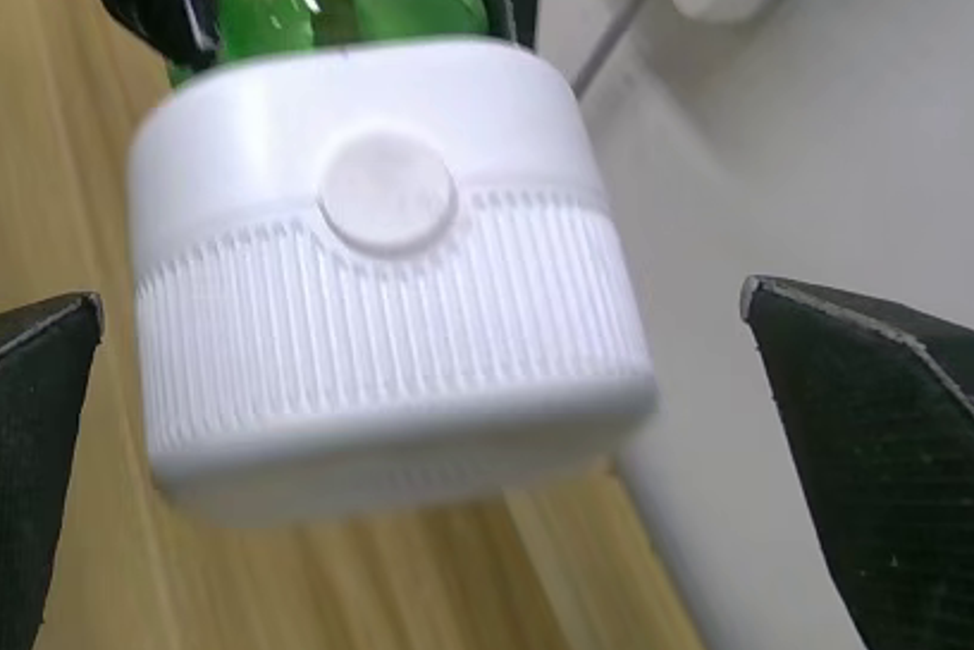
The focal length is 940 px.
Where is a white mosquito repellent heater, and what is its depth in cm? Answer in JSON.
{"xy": [387, 319], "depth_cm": 8.7}
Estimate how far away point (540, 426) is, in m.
0.089
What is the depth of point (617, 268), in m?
0.098
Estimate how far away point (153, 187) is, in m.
0.101
